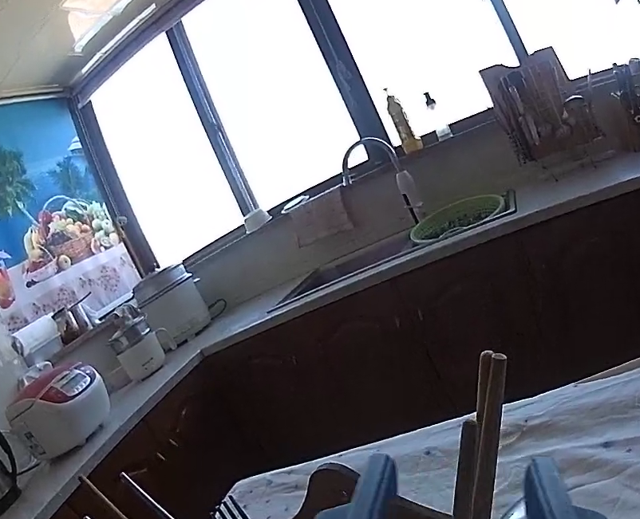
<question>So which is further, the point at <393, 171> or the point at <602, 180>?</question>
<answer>The farther one is the point at <393, 171>.</answer>
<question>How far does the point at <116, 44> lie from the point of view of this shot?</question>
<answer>Depth: 2.22 meters.</answer>
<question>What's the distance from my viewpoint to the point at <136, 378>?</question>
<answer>The point at <136, 378> sits about 1.64 meters away.</answer>
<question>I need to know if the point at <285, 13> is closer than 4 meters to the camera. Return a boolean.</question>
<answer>true</answer>
